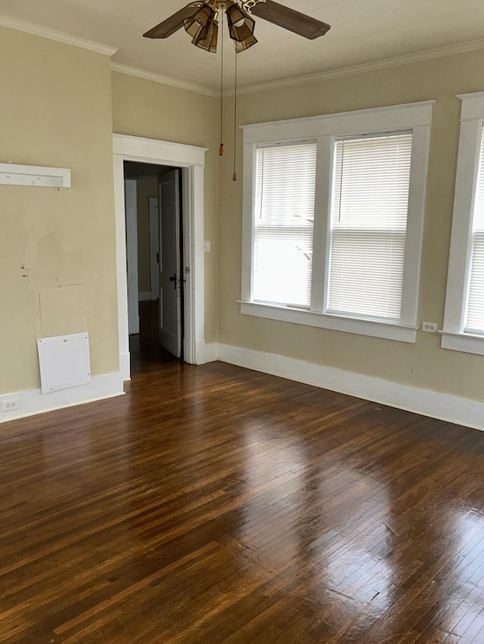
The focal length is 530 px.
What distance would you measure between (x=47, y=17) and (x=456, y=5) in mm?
2803

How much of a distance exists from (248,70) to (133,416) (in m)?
3.31

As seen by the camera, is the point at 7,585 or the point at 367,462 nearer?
the point at 7,585

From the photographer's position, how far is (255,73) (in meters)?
5.02

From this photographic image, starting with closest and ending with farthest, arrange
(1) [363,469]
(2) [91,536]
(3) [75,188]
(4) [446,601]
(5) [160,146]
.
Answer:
(4) [446,601]
(2) [91,536]
(1) [363,469]
(3) [75,188]
(5) [160,146]

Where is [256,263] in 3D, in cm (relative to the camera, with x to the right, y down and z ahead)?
(16, -64, 584)

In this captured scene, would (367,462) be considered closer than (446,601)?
No

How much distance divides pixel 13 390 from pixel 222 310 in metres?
2.64

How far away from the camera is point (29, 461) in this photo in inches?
141

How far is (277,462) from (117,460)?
3.57ft

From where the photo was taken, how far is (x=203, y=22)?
258 cm

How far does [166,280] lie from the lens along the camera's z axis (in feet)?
21.3

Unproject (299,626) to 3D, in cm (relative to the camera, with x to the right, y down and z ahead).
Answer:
(23, 123, 213)

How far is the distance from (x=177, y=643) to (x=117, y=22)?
3.89m

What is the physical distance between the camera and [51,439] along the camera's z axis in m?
3.94

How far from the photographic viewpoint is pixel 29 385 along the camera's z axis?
4.37 m

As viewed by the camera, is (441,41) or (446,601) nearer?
(446,601)

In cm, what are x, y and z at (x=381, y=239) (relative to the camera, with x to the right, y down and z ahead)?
(125, -74, 473)

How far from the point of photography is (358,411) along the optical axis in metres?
4.65

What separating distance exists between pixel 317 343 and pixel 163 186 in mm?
2677

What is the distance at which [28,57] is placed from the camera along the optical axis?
4060mm

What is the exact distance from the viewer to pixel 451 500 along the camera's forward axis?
3132 millimetres

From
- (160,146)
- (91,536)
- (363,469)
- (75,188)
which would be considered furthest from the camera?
(160,146)
